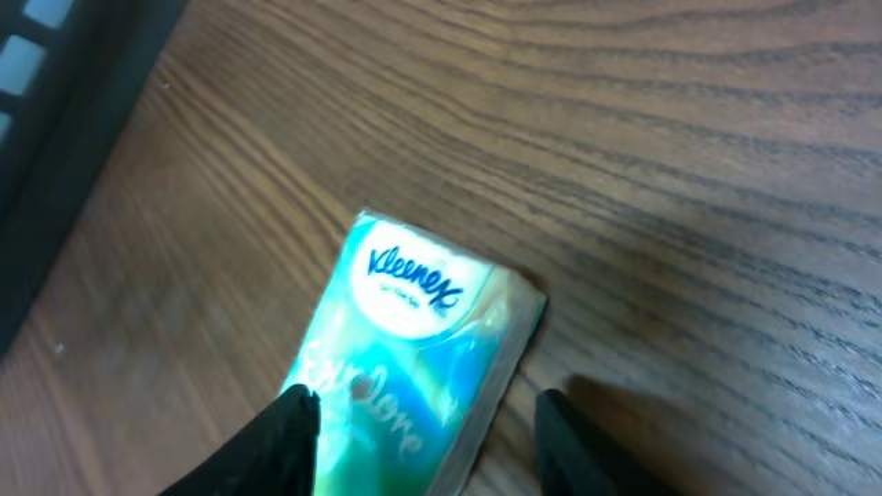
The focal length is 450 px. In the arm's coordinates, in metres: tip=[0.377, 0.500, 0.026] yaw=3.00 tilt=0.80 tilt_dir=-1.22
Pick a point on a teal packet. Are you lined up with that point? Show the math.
Teal packet: pixel (427, 316)
Going straight down, the gripper lands at: (446, 408)
Gap right in the image ≈ -0.004 m
Gap up in the image ≈ 0.021 m
Image right, in the arm's axes = (cos(yaw), sin(yaw)) = (cos(3.00), sin(3.00)) = (-0.990, 0.141)
Image up, in the arm's axes = (-sin(yaw), cos(yaw)) = (-0.141, -0.990)
Move = gap right × image right + gap up × image up = -0.004 × (-0.990, 0.141) + 0.021 × (-0.141, -0.990) = (0.001, -0.021) m
Target = tip + move = (0.377, 0.500) + (0.001, -0.021) = (0.378, 0.479) m
Length of the move = √(0.001² + (-0.021)²) = 0.021 m
Lined up (within 0.02 m)? 0.021 ≥ 0.02, so no
